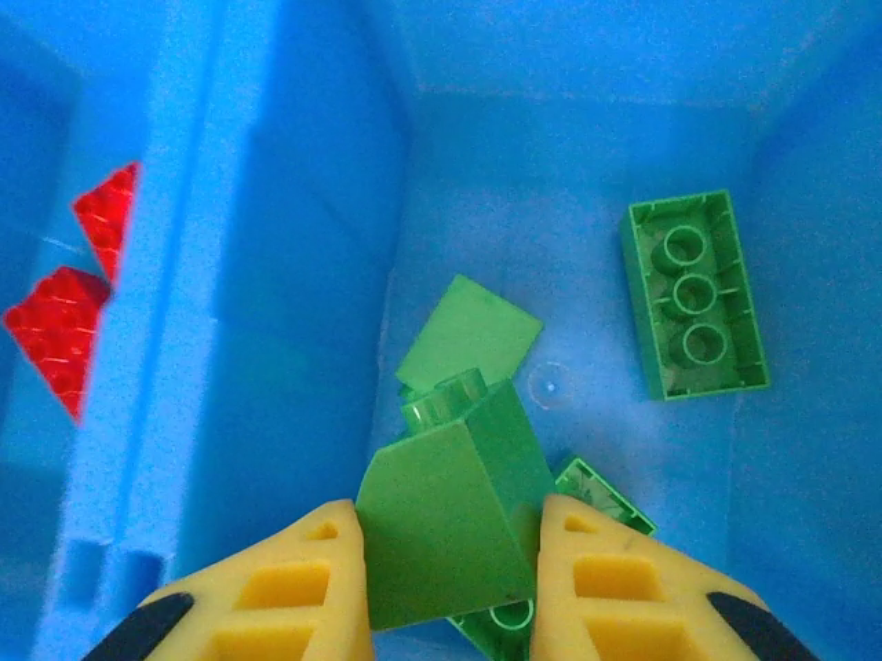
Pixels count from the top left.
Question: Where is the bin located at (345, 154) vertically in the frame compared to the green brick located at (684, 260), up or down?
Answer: Up

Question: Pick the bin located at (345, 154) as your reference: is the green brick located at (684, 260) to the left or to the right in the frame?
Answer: Right

